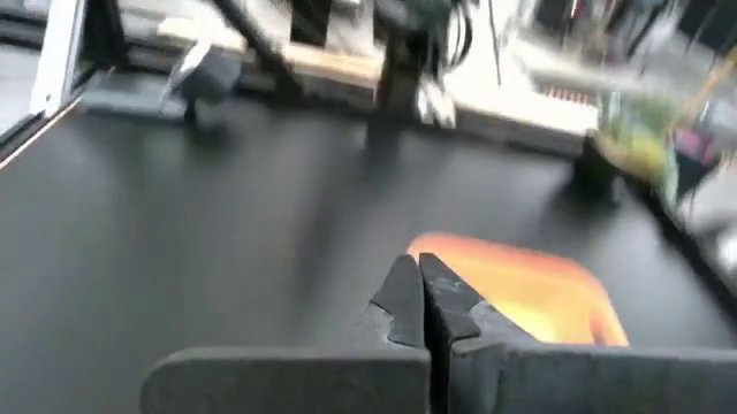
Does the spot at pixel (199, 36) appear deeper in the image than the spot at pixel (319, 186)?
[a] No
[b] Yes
b
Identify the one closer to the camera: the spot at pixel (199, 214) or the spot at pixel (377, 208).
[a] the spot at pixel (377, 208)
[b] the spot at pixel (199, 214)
b
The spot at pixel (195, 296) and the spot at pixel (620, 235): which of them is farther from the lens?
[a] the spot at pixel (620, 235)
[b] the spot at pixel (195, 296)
a
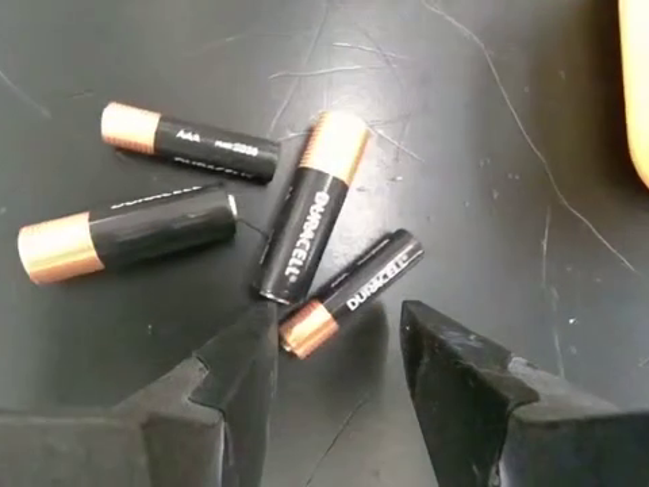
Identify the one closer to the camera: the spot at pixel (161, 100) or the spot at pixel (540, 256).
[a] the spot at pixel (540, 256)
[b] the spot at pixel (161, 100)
b
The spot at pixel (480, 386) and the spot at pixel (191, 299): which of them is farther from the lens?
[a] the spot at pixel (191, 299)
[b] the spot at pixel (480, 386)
a
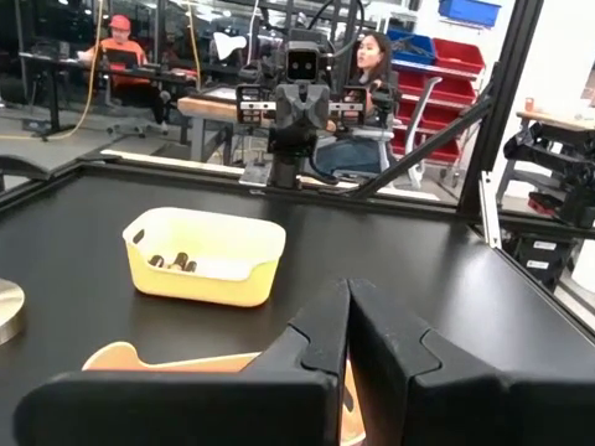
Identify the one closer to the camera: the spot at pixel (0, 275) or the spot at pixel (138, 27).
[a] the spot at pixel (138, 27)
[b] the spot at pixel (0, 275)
b
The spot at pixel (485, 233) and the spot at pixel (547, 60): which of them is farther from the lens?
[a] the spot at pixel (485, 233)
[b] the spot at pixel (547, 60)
b
